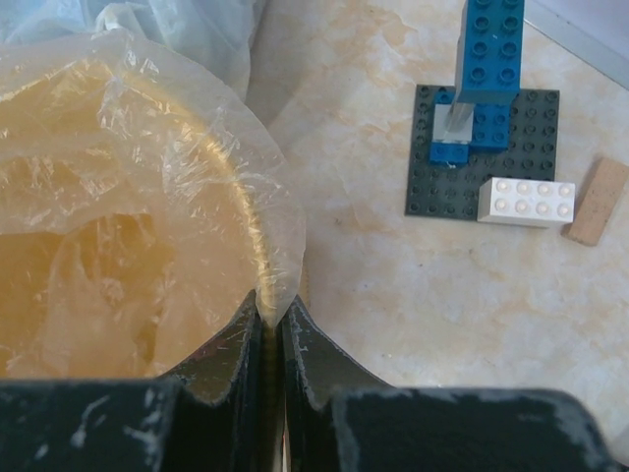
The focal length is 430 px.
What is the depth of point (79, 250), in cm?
22.4
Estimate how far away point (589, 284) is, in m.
0.37
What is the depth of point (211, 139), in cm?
13.8
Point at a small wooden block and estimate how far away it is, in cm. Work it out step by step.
Pixel: (610, 172)
Edges: (577, 242), (615, 161)
Span in the image = sqrt((615 - 577)^2 + (242 - 161)^2) = 89 px
Actual span: about 7.9 cm
Distance from the camera = focal length * actual span / span in the image = 430 * 7.9 / 89 = 38.2 cm
